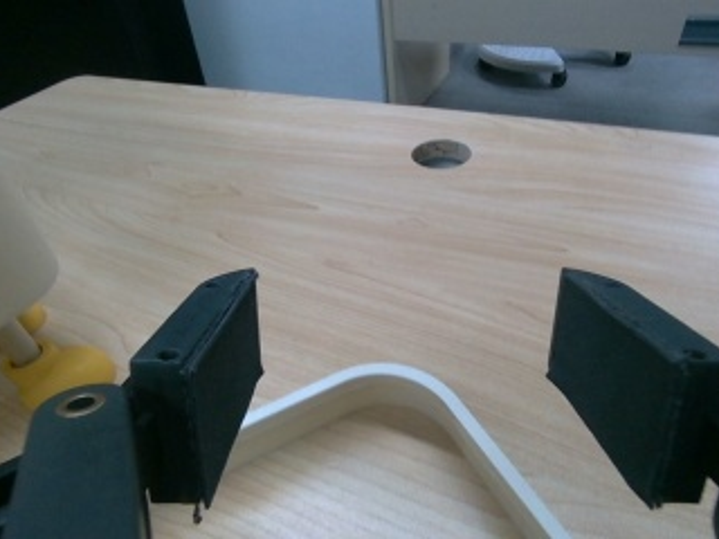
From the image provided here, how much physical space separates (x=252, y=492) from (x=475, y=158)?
299 millimetres

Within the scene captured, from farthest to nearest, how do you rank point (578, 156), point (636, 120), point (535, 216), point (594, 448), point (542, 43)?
point (636, 120)
point (542, 43)
point (578, 156)
point (535, 216)
point (594, 448)

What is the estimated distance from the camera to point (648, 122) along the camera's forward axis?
5.128 feet

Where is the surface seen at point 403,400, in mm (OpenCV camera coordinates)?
(21, 61, 228)

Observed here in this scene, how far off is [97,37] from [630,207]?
169.1 centimetres

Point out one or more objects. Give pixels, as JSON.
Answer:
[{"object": "ring", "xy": [396, 394]}]

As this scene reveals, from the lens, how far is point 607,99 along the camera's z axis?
1.70m

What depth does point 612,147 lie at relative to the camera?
0.39 m

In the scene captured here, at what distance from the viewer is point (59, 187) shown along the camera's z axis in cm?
43.5

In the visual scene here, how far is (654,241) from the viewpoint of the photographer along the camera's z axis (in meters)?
0.30

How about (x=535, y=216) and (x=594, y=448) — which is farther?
(x=535, y=216)

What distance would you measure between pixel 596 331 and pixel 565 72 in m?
2.02

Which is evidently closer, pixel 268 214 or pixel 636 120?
pixel 268 214

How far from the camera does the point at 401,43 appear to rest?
5.107 ft

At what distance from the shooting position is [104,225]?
37.9 cm

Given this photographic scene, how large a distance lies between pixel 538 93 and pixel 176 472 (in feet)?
6.50

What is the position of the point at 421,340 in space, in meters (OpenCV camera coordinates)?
(0.033, 0.038, 0.262)

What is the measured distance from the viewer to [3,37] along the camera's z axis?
4.291 ft
